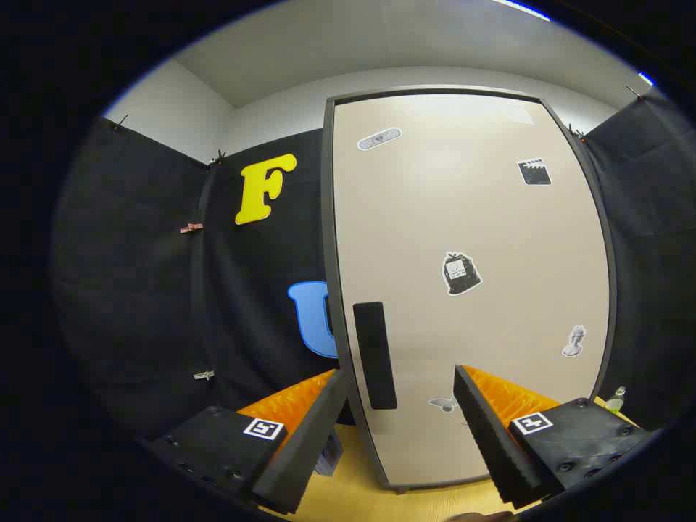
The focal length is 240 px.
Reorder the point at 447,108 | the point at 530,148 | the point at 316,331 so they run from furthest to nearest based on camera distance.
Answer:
the point at 316,331 > the point at 447,108 > the point at 530,148

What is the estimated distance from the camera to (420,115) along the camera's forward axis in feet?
0.890

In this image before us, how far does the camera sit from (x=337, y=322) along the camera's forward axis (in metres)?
0.275

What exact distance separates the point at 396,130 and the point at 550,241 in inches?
10.34

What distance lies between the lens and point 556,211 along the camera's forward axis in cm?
20.4

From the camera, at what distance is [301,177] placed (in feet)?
2.650

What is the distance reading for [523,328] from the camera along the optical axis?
0.207m

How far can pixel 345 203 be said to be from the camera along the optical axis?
0.286 metres

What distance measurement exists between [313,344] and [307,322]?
86 mm

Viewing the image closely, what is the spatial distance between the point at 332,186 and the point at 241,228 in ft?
2.174

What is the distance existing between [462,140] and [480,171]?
6.1 centimetres

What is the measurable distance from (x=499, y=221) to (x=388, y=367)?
0.236 metres

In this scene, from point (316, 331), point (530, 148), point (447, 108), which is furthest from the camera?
point (316, 331)

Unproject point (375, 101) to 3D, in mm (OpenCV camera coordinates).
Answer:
(25, -294, 296)

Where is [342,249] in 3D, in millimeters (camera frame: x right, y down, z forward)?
(-7, -16, 281)

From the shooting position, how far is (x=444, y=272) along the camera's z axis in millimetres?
242

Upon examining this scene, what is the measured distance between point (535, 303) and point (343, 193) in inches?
11.01

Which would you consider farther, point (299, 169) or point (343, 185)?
point (299, 169)

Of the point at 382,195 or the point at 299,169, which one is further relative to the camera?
the point at 299,169

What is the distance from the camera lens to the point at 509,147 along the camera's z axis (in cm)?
22.9

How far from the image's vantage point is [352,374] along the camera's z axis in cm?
26.5

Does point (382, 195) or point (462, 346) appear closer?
point (462, 346)

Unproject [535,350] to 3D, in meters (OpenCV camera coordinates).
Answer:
(0.218, 0.125, 0.199)
